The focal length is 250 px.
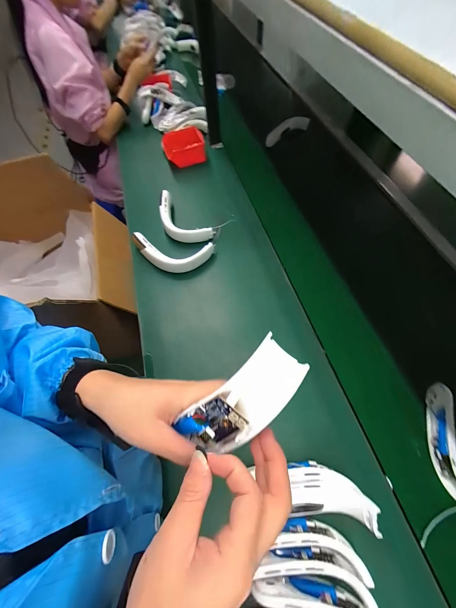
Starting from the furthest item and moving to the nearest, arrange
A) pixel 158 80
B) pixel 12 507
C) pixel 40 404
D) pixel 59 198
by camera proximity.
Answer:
1. pixel 158 80
2. pixel 59 198
3. pixel 40 404
4. pixel 12 507

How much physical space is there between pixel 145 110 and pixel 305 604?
1.428 m

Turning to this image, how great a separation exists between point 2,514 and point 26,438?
46 millimetres

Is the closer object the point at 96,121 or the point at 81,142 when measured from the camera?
the point at 96,121

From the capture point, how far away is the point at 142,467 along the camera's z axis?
365 mm

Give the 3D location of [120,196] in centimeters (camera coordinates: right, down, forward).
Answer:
(-55.2, -55.1, 128.4)

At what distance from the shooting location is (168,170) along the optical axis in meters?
1.302

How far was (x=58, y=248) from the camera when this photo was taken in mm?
716

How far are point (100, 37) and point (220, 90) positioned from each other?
81.0 cm

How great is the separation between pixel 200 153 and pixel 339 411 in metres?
0.967

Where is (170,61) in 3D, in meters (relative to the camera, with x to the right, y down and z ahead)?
(-0.308, -1.290, 1.332)

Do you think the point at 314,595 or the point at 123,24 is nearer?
the point at 314,595

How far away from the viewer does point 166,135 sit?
3.000 feet

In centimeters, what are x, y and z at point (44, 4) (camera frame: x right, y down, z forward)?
(-56.9, -92.9, 77.7)

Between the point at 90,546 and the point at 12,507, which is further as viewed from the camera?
the point at 90,546

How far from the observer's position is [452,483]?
425 mm

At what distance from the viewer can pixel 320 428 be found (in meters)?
0.781

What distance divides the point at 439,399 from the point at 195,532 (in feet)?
1.698

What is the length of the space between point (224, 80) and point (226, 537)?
1557 millimetres

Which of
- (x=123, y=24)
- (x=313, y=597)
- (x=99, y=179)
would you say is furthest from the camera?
(x=123, y=24)

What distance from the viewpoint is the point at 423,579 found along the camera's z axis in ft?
1.206

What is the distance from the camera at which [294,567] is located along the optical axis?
359 mm

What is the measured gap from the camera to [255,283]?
74.9cm
